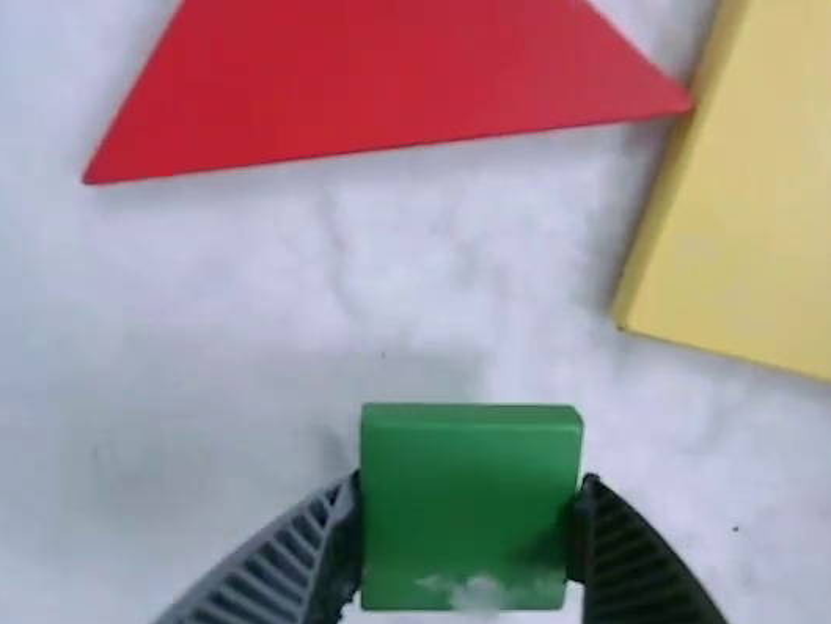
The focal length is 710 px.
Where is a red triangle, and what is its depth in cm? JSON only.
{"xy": [379, 80], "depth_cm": 10.5}
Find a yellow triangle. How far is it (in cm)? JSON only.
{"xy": [801, 206], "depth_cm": 11.1}
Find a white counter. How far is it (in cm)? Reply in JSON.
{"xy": [159, 395], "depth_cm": 13.4}
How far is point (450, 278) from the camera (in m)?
0.125
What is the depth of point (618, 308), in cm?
12.3
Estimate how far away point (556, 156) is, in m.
0.116
